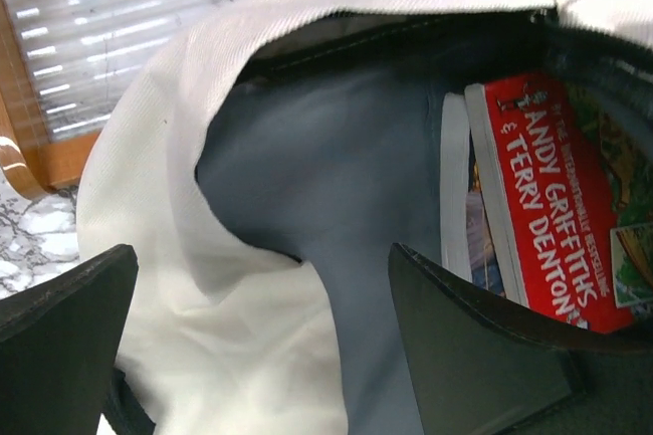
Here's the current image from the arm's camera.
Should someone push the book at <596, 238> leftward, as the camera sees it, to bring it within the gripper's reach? yes
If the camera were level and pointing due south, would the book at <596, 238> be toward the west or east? west
